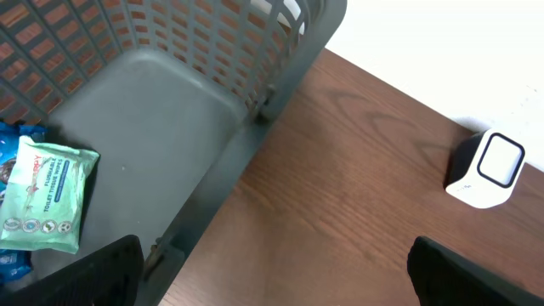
| green wipes packet (x, y) | [47, 200] |
| viewer distance to the blue packet near [8, 149] | 12 in |
| pixel of the basket | [153, 101] |
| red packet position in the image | not in the image |
